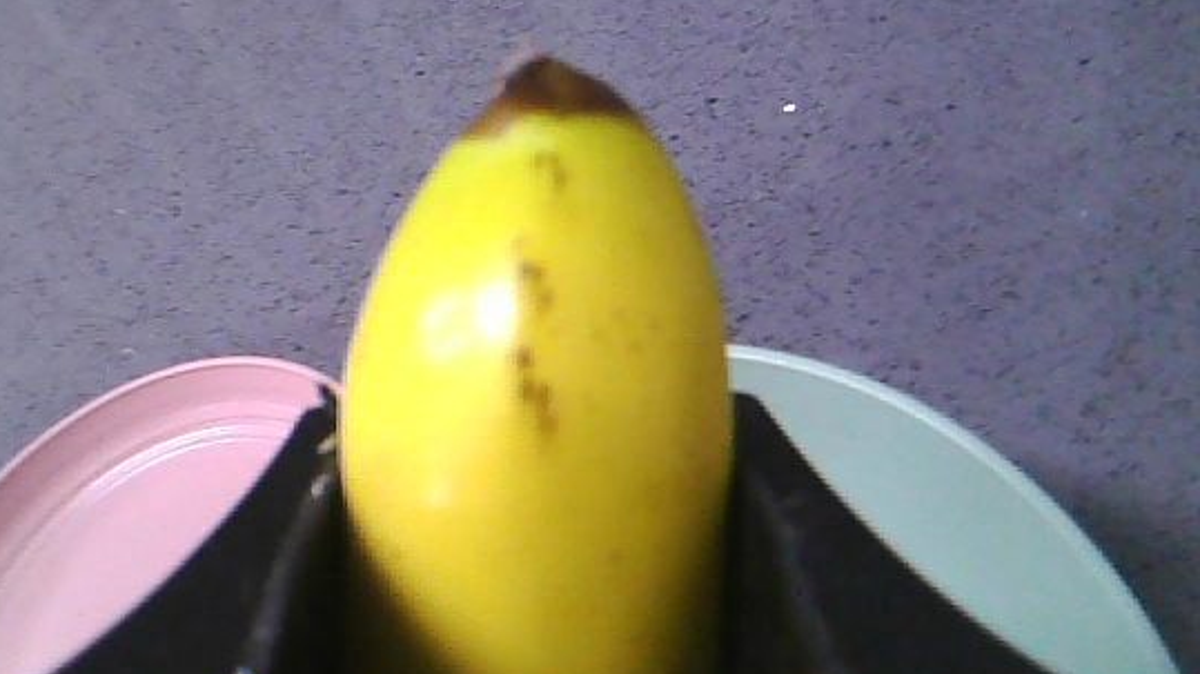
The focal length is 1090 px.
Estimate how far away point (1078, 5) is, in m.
0.428
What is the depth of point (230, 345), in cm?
46.4
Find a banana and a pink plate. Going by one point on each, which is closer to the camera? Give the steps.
Banana: at (535, 428), depth ≈ 8.9 cm
Pink plate: at (94, 514), depth ≈ 41.7 cm
Compare the depths: 8.9 < 41.7
Closer: banana
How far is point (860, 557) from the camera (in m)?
0.080
